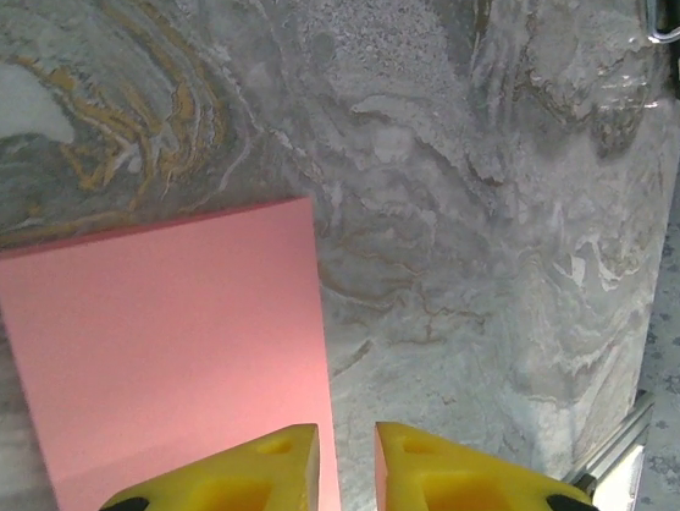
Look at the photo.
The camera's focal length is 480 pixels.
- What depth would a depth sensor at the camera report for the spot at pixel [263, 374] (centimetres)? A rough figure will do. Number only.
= 17
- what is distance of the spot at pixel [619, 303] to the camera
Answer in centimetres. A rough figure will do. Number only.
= 45
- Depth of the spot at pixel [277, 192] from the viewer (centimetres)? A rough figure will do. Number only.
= 17
